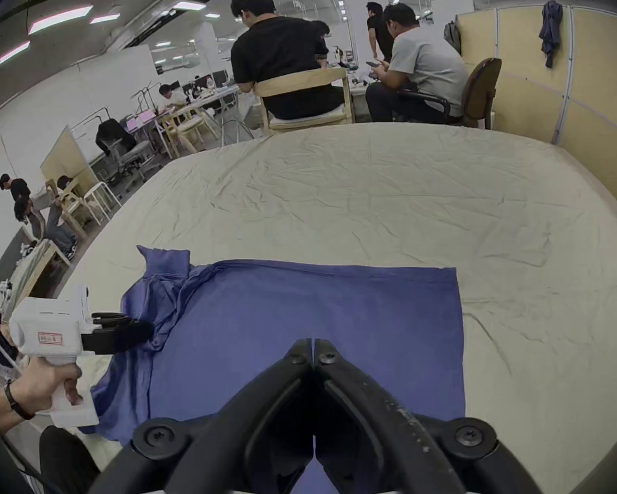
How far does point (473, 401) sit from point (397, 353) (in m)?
0.112

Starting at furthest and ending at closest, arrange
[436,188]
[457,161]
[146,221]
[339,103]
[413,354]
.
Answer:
[339,103], [146,221], [457,161], [436,188], [413,354]

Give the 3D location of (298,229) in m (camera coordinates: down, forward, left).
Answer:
(-0.032, 0.409, 0.019)

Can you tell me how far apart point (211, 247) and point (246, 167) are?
33.9cm

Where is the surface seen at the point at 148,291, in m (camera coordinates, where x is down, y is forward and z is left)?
(0.079, 0.326, 0.283)

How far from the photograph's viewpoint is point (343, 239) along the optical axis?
368 millimetres

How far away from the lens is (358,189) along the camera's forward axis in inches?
18.04

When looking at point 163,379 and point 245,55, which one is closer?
point 163,379

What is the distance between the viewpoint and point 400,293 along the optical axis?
278 millimetres

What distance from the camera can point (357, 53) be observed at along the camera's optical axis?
4.214 metres

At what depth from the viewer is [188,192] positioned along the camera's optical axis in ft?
2.114

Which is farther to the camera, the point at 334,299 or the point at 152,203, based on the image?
the point at 152,203

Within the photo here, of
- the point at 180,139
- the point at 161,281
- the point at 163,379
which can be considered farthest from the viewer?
the point at 180,139

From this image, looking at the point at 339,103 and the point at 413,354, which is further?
the point at 339,103

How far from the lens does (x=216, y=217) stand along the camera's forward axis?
0.498 m

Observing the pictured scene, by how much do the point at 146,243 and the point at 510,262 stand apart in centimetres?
79.4

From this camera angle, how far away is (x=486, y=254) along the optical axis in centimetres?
28.1

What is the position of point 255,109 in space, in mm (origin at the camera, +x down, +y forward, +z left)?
(-1142, 1612, 447)

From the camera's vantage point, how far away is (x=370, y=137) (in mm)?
651

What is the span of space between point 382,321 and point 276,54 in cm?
116.0

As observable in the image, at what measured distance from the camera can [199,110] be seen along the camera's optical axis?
106.87 inches

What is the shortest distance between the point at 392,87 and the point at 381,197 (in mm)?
1018

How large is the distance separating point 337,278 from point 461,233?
0.226 meters
